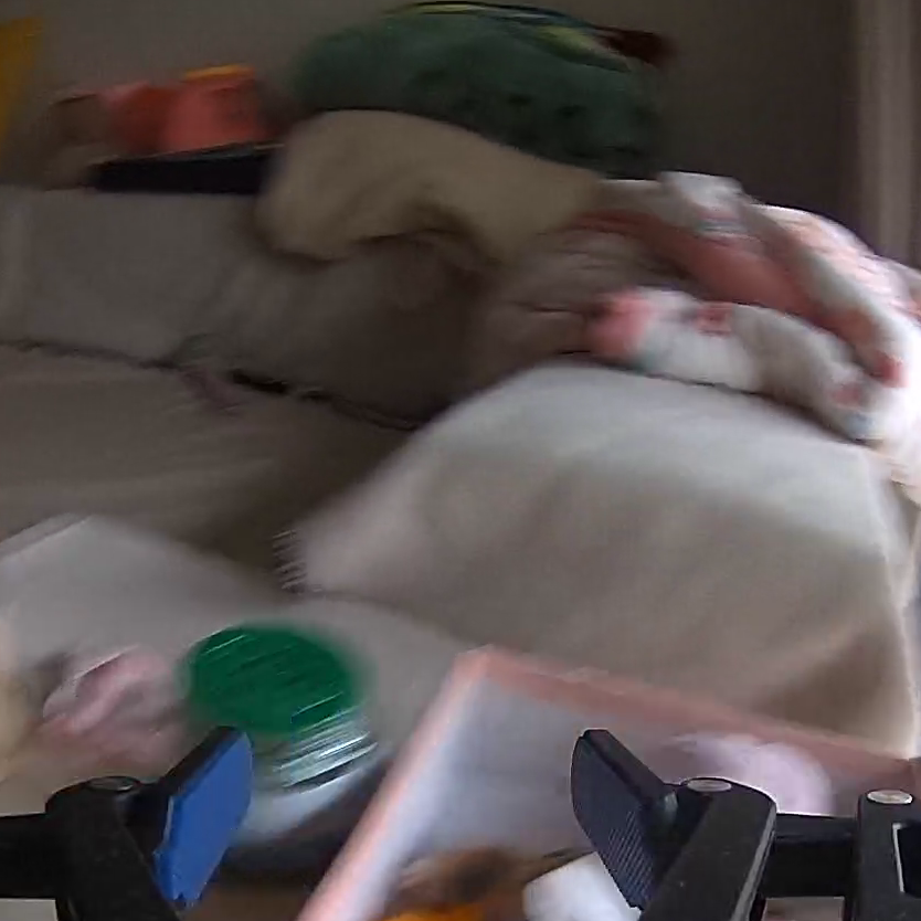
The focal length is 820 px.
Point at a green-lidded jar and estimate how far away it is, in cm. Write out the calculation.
Pixel: (288, 689)
Edge pixels: (203, 723), (360, 682)
Apparent size = sqrt((360 - 203)^2 + (723 - 682)^2) = 162 px
Actual size ≈ 5.5 cm
Distance = focal length * actual size / apparent size = 820 * 5.5 / 162 = 27.8 cm
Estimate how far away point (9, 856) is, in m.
0.084
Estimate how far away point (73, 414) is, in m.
0.939
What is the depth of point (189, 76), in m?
1.189
